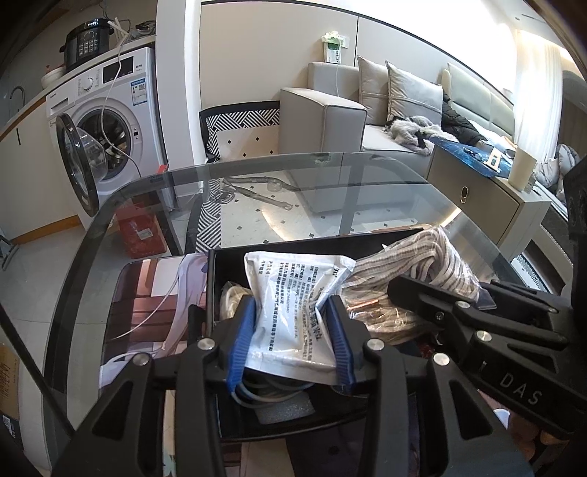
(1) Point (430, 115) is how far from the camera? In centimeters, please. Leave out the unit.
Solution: 104.1
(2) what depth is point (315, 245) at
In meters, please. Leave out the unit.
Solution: 0.159
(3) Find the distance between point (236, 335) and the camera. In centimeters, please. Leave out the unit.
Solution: 8.3
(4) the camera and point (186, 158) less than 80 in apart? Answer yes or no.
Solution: yes
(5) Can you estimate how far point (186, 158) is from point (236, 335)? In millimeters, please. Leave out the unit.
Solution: 1049
